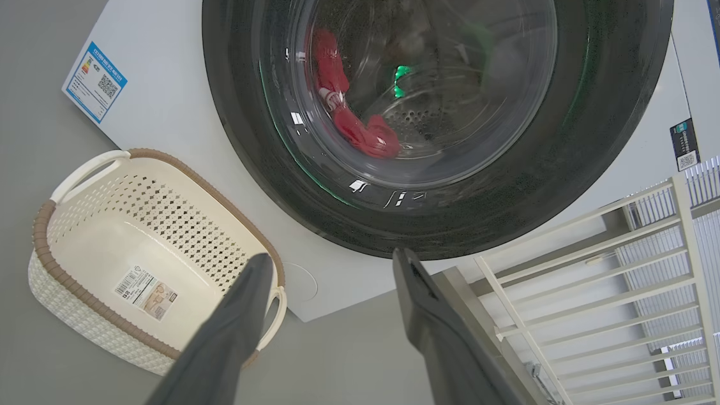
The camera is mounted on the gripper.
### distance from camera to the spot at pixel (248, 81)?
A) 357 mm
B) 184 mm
A

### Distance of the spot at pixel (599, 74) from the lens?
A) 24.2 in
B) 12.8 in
B

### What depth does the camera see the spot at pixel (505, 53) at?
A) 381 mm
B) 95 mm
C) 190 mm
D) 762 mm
A

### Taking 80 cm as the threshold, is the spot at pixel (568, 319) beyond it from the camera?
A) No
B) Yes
B

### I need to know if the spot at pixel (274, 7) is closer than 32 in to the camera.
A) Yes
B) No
A

